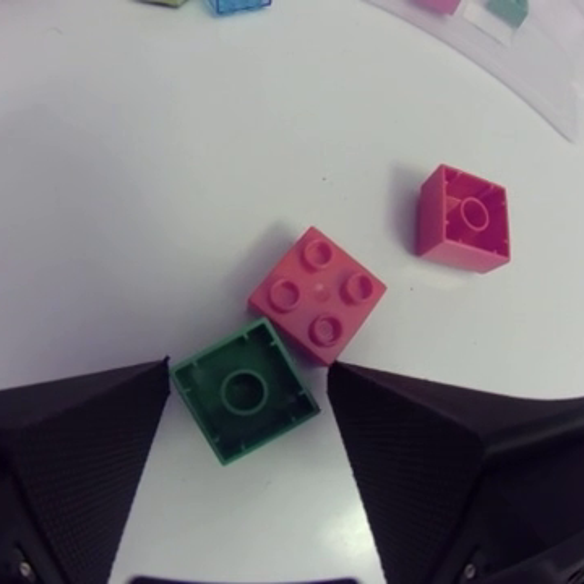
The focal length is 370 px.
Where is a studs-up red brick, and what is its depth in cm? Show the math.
Position in the image: (320, 292)
Endpoints: (279, 263), (357, 329)
Span in the image = sqrt((357 - 279)^2 + (329 - 263)^2) = 102 px
Real span ≈ 3.1 cm
Distance from the camera = focal length * real span / span in the image = 370 * 3.1 / 102 = 11.2 cm
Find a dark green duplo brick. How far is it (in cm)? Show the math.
Position in the image: (244, 391)
Endpoints: (195, 418), (293, 363)
Span in the image = sqrt((293 - 195)^2 + (418 - 363)^2) = 112 px
Real span ≈ 3.2 cm
Distance from the camera = focal length * real span / span in the image = 370 * 3.2 / 112 = 10.6 cm
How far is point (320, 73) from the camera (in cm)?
15.6
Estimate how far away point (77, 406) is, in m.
0.06
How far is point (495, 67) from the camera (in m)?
0.17
